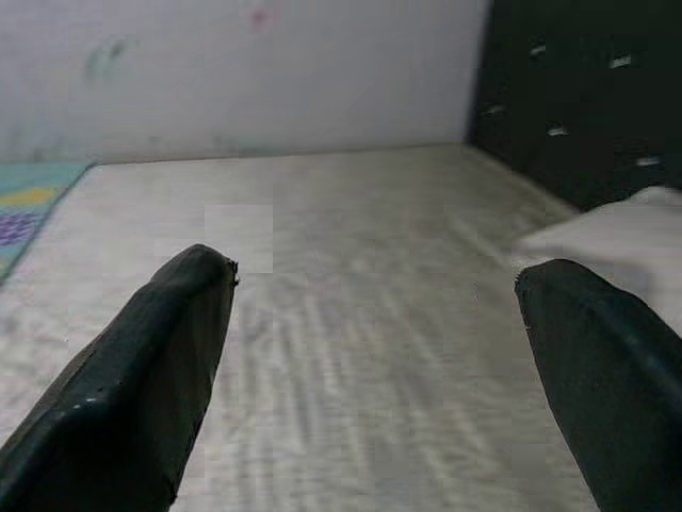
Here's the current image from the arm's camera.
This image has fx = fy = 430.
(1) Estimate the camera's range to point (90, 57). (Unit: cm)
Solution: About 118.0 centimetres
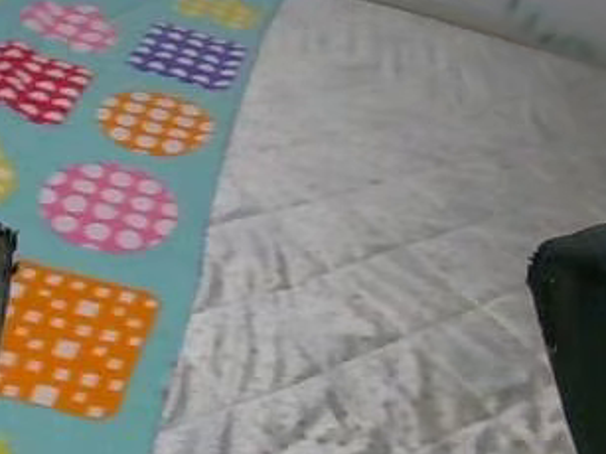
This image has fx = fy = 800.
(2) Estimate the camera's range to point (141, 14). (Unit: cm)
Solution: About 105.8 centimetres
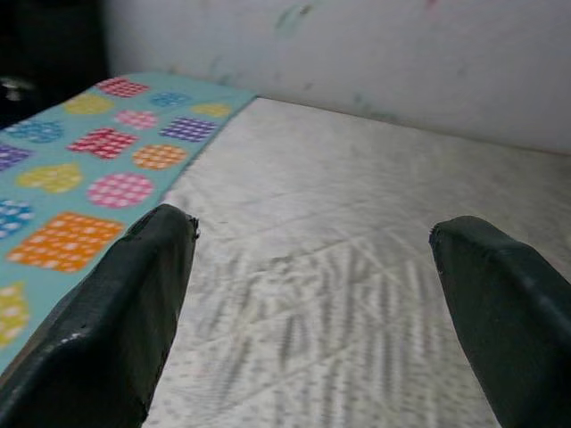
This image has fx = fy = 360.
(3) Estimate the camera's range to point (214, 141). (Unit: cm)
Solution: About 101.7 centimetres
